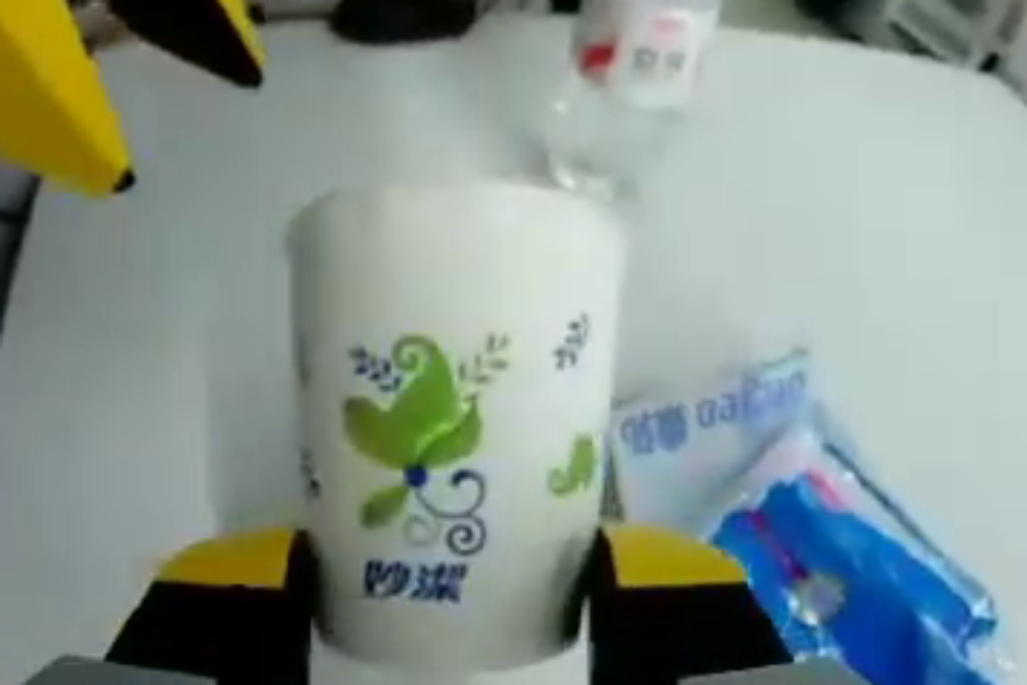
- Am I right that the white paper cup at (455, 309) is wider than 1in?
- yes
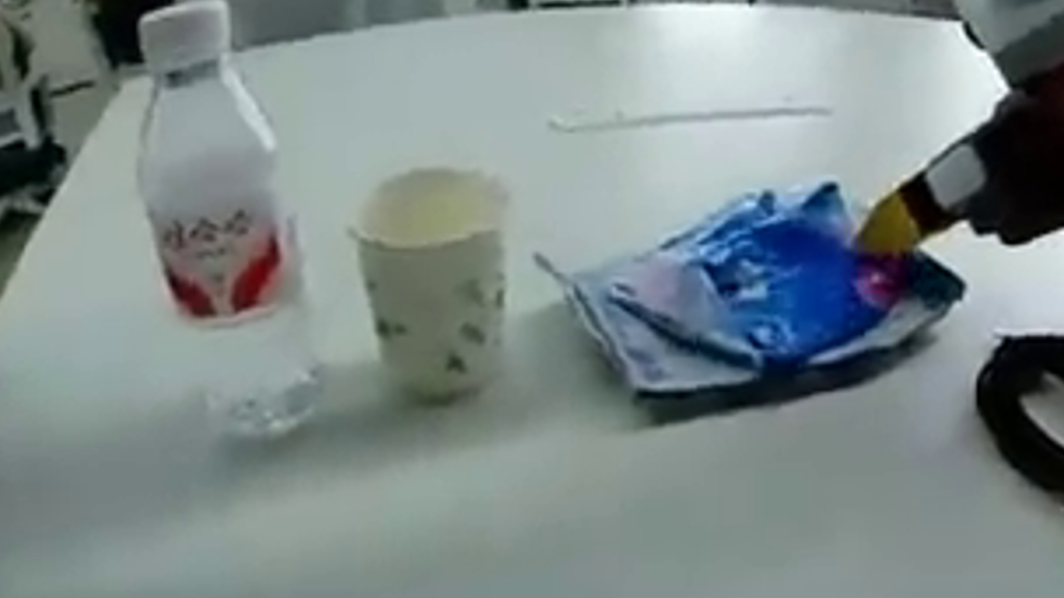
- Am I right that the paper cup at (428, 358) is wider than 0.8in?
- yes
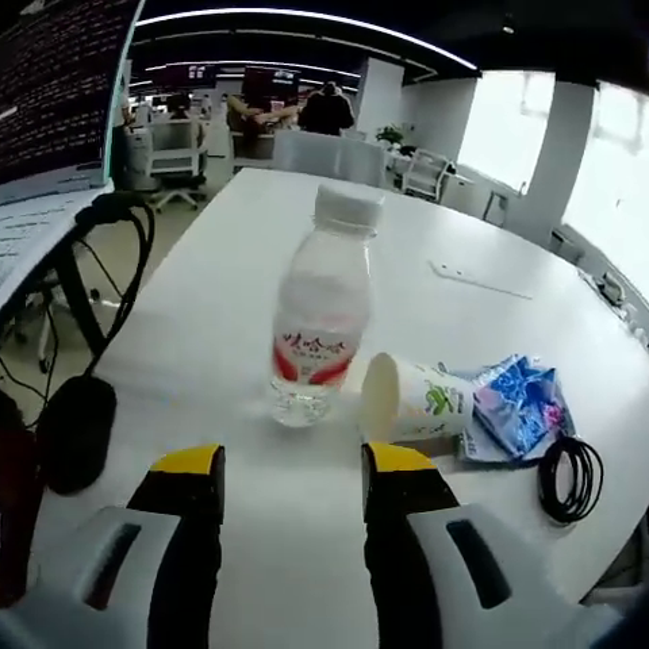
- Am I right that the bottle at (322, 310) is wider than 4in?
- no
